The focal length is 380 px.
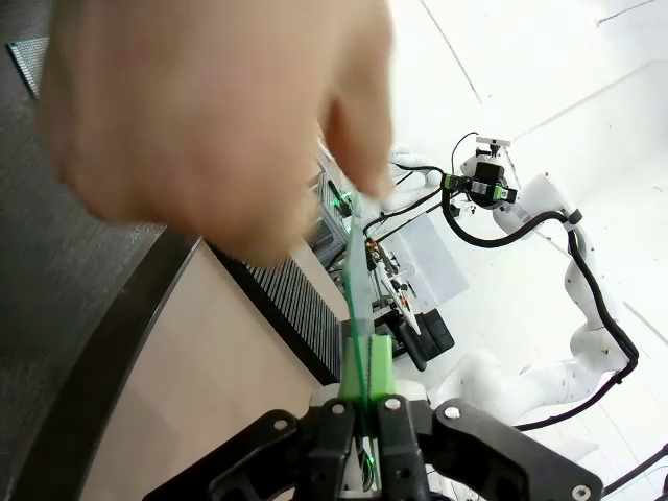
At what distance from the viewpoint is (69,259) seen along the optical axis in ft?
0.781

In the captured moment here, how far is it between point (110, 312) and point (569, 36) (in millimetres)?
4911

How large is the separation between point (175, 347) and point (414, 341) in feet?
9.456

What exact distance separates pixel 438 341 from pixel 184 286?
3.080 meters

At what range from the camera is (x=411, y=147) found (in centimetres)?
390.1

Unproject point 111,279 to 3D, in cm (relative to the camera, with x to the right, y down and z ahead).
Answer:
(-18.3, 1.9, 27.4)

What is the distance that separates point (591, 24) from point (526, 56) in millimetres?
1132

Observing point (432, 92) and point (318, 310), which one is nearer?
point (318, 310)

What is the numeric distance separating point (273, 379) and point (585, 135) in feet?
15.950

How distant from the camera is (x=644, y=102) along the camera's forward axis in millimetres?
3520

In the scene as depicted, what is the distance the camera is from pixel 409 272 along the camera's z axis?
2.541 metres

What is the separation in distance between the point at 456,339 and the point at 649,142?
154.35 inches

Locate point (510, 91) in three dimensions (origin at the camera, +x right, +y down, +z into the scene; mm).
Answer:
(1959, -1822, 3607)

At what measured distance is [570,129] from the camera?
147.65 inches

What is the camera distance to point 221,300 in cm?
42.4

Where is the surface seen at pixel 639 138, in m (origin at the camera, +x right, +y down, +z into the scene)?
(4.113, -1.585, 3.728)

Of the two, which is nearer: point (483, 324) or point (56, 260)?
point (56, 260)

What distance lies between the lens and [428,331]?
3.152 metres

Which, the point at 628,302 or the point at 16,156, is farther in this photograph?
the point at 628,302

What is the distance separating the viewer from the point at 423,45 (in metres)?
3.437

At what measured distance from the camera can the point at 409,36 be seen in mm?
3399

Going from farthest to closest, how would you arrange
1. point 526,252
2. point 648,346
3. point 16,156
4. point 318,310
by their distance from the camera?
point 526,252
point 648,346
point 318,310
point 16,156

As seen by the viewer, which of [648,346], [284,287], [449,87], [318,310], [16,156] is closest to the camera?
[16,156]
